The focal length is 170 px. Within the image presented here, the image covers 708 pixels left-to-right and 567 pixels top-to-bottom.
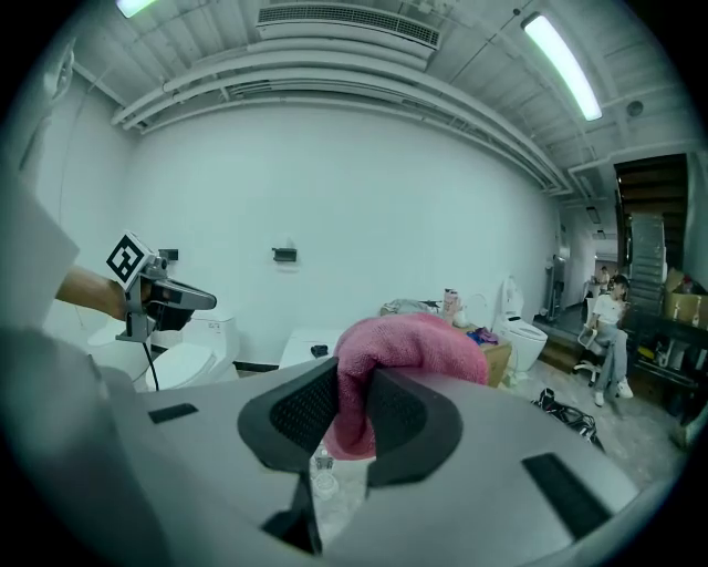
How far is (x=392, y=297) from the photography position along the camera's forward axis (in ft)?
4.656

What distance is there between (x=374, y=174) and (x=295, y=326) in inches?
56.09

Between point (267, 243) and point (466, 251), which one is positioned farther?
point (466, 251)

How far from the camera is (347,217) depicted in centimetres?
127.5

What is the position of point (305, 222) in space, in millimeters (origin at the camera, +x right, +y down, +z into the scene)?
(-387, -446, 1224)

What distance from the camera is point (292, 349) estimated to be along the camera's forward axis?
959 mm

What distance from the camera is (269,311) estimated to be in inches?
49.59

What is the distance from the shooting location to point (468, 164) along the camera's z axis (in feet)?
4.651

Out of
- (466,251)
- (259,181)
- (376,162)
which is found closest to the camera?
(259,181)

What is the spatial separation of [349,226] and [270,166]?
0.821m

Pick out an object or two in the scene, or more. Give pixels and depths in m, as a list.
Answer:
- cloth (409, 344): 0.086 m

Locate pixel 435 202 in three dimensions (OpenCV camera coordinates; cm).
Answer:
(73.5, -72.2, 138.9)

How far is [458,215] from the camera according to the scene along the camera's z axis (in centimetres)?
144.7

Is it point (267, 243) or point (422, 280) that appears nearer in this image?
point (267, 243)

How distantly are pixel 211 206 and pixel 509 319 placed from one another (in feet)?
10.553

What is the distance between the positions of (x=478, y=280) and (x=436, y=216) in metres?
0.849

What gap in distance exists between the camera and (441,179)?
1379 mm

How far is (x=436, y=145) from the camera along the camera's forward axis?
4.375ft
